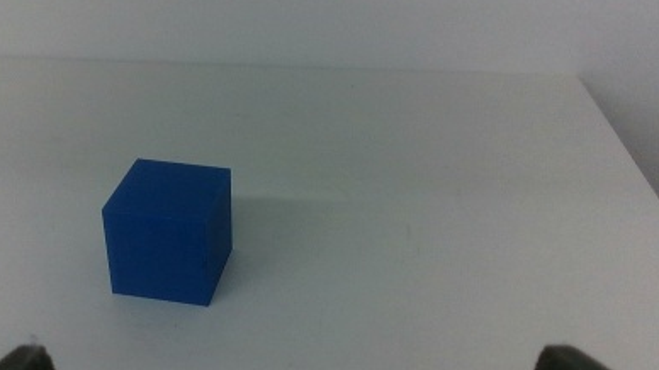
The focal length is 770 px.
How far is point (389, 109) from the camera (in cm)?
57.8
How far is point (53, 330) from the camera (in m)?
0.372
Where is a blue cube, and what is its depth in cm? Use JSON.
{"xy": [167, 231], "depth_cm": 35.6}
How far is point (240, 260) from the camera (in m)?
0.418
